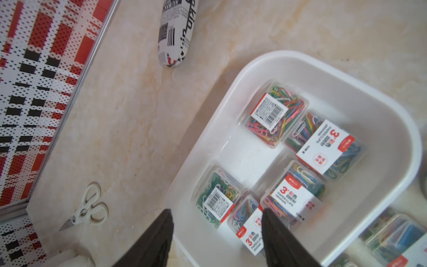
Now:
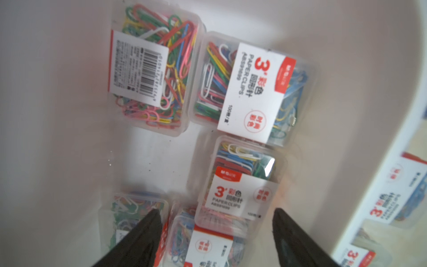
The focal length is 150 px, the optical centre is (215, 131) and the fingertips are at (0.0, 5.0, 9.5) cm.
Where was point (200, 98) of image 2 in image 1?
[291, 135]
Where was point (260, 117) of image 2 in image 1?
[324, 158]
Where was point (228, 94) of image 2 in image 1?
[309, 140]
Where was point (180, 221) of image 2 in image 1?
[249, 200]
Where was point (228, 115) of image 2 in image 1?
[305, 150]
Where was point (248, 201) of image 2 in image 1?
[299, 205]
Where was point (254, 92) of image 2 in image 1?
[325, 144]
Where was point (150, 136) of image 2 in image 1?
[250, 143]
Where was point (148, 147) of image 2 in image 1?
[246, 148]
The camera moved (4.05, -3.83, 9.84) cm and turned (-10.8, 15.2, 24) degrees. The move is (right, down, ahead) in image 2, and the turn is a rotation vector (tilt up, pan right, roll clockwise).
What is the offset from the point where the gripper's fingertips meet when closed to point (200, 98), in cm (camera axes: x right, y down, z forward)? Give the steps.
Same point in image 1: (291, 135)
Lens distortion: small
Corrected for the turn = (291, 135) rotated by (10.8, -15.2, -24) degrees = (238, 86)
Disparity in x = 238 - 200 = 38 px
Pixels from centre = 238 - 215 = 23 px
Depth = (focal length × move right - pixels from centre × move ahead) / disparity = (150 × 4.05 - 23 × 9.84) / 38 = (607.5 - 226.32) / 38 = 381.18 / 38 = 10.0 cm
Right of the camera = (x - centre x) × depth / focal length = (200 - 215) × 10.0 / 150 = -1.0 cm
Down from the camera = (y - centre y) × depth / focal length = (98 - 131) × 10.0 / 150 = -2.2 cm
From the fingertips = (right, down, depth) - fingertips = (-1.0, -2.2, 10.0) - (0.0, 5.0, 9.5) = (-1.0, -7.2, 0.5) cm
Between the fingers? no
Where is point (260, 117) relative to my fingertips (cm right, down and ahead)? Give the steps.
Same point in image 1: (324, 158)
Lens distortion: small, but non-square pixels can throw off triangulation
Estimated depth ≈ 9.0 cm
Right of the camera = (x - centre x) × depth / focal length = (260 - 215) × 9.0 / 150 = 2.7 cm
Down from the camera = (y - centre y) × depth / focal length = (117 - 131) × 9.0 / 150 = -0.8 cm
From the fingertips = (right, down, depth) - fingertips = (2.7, -0.8, 9.0) - (0.0, 5.0, 9.5) = (2.7, -5.8, -0.5) cm
Between the fingers? no
